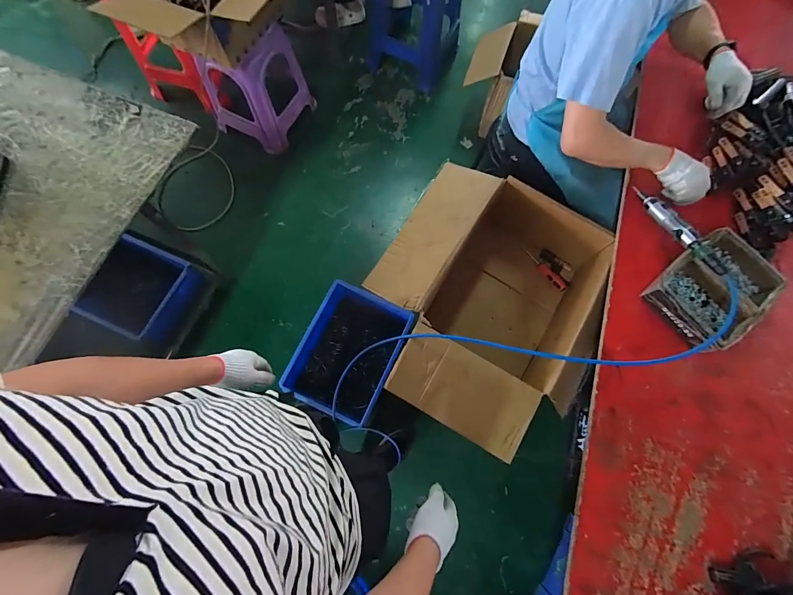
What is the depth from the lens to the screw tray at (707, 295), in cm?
79.7
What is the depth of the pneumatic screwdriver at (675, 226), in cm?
82.4
